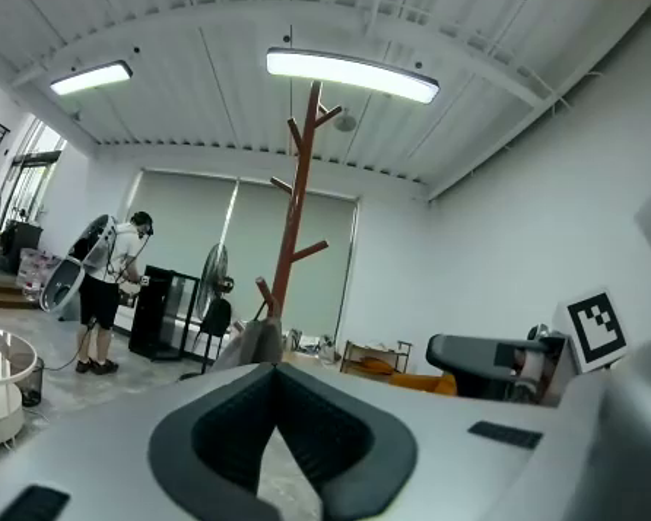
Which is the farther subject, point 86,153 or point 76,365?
point 86,153

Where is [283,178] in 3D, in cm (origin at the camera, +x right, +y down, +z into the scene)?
(-52.5, -109.8, 279.8)

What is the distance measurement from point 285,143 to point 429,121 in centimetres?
165.6

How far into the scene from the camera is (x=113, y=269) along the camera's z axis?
117.0cm

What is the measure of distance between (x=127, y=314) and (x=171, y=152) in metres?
2.465

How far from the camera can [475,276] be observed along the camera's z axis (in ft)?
7.374

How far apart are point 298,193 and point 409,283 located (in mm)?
2711

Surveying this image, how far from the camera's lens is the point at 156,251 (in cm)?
251.2

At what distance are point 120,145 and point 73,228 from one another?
162.0 cm

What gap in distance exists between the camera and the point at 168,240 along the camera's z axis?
257.4 centimetres

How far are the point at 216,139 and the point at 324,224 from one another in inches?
73.94

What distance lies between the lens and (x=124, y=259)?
1.248 meters

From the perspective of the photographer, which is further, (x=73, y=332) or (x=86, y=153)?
(x=86, y=153)

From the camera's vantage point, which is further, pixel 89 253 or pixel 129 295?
pixel 129 295

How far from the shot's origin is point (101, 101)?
145.1 cm

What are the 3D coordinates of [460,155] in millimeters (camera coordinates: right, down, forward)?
(1590, -1169, 2312)

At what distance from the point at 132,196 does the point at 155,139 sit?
974mm

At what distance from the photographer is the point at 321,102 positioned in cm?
188.4

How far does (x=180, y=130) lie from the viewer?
222.9cm

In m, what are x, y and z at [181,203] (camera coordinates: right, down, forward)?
(-2.050, -0.848, 2.686)

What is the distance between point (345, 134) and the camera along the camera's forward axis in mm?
2319

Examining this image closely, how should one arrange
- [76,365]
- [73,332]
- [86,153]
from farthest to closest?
[86,153], [73,332], [76,365]

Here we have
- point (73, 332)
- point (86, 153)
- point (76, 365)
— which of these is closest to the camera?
point (76, 365)
